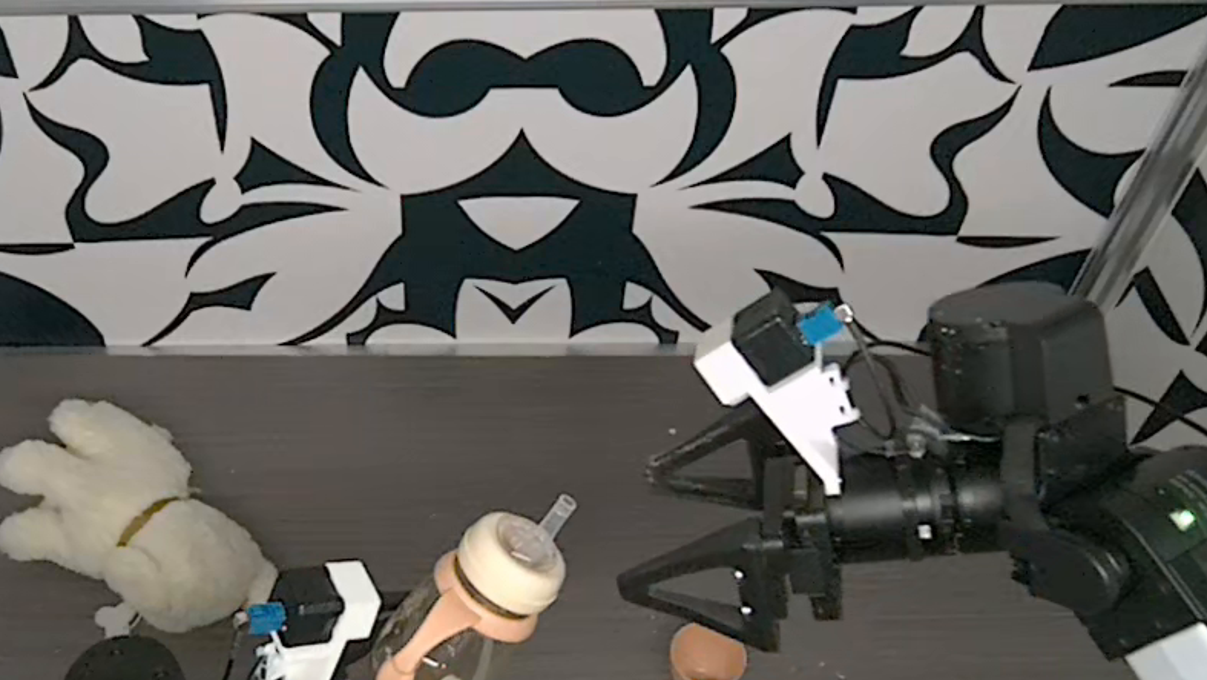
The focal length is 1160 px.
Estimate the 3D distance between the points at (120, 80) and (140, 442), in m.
0.322
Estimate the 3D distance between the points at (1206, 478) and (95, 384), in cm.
105.8
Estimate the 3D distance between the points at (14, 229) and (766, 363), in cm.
87.4
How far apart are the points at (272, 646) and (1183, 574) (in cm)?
40.0
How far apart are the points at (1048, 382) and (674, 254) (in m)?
0.732
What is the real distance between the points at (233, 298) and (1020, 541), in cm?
89.4
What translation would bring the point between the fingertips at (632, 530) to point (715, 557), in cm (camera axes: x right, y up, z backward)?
2.7, -0.9, 7.5
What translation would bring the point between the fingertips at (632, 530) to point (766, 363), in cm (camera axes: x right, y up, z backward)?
4.9, 8.0, 7.9
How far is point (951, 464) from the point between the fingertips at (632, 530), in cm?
15.7
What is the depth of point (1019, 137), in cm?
108.3
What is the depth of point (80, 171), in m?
1.104
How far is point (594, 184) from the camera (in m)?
1.138
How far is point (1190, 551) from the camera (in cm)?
44.9
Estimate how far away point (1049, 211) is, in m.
1.143
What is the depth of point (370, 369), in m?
1.267
